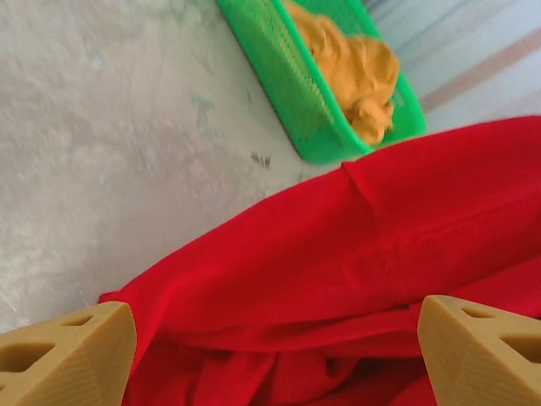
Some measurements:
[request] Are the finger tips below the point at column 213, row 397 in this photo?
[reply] No.
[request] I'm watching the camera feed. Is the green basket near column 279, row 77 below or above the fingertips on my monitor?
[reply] In the picture, the green basket near column 279, row 77 is above the fingertips.
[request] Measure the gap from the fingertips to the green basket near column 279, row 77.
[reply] I'd put it at 0.402 m.
